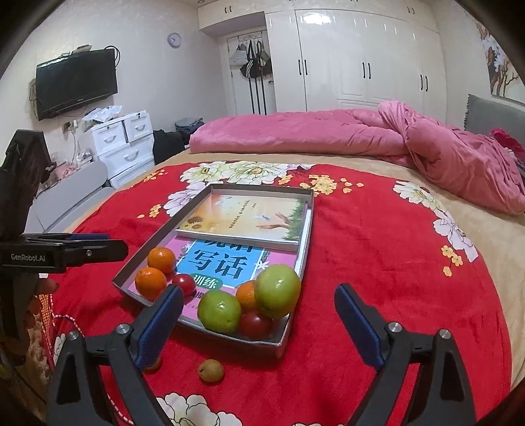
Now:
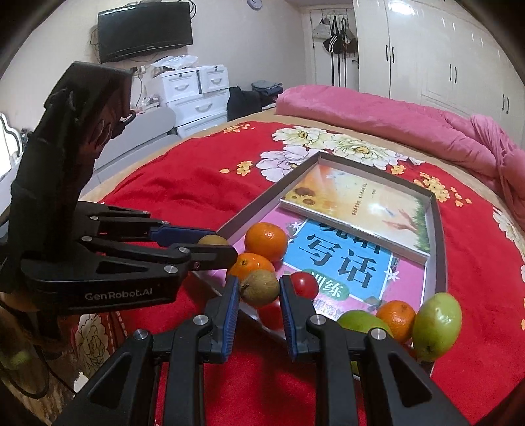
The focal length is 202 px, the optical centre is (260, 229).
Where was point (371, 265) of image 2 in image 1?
[242, 261]
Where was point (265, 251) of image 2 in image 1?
[158, 265]
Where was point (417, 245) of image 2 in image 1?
[285, 237]
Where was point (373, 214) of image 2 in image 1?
[249, 223]
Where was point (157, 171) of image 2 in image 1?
[93, 225]
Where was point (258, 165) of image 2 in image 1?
[164, 207]
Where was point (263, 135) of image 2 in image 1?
[173, 178]
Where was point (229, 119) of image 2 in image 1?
[155, 163]
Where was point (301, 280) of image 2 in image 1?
[181, 279]
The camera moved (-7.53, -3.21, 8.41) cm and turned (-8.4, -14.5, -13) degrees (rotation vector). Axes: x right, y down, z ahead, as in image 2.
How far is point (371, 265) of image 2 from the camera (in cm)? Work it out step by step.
In image 1: (242, 261)
Lens distortion: too large to triangulate
Depth by eye ≈ 18.4 cm
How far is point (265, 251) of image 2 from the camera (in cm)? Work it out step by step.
In image 1: (158, 265)
Lens distortion: too large to triangulate
Depth by eye ≈ 17.7 cm
